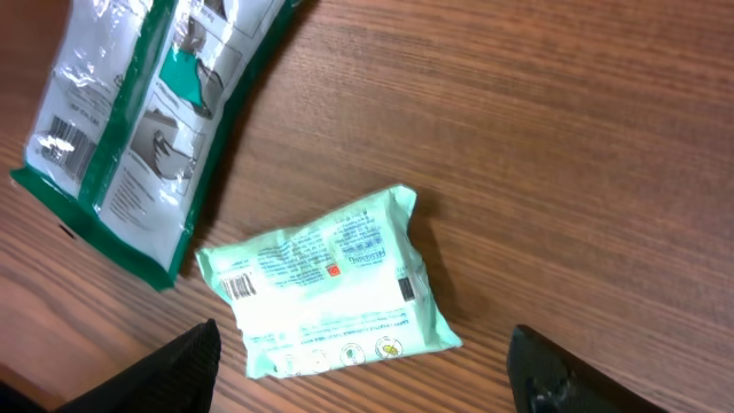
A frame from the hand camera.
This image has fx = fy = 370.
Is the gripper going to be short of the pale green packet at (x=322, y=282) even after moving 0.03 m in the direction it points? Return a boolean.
True
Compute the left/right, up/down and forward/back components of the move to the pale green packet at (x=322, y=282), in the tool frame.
2.0 cm left; 3.7 cm down; 7.6 cm forward
